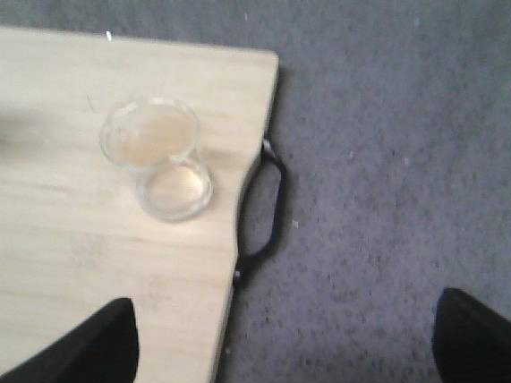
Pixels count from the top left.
How far would my fingertips travel in a straight line to get to the board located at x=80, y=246? Use a full sentence.
Right now, the board is 17.9 centimetres from the gripper tips.
I want to know how far the black loop handle is from the camera. Use a full sentence.
The distance between the camera and the black loop handle comes out to 25.4 centimetres.
Am I to the right of the black loop handle, meaning I should slide left?
yes
